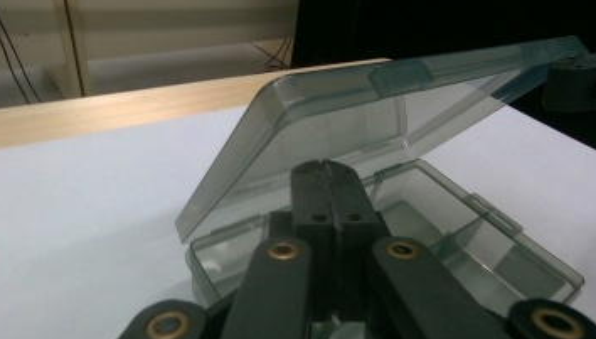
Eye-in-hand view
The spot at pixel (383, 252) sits 7.1 centimetres from the camera.
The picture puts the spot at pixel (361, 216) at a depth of 8.0 centimetres.
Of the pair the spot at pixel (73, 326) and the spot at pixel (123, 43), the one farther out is the spot at pixel (123, 43).
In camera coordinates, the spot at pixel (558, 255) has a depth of 29.9 centimetres.
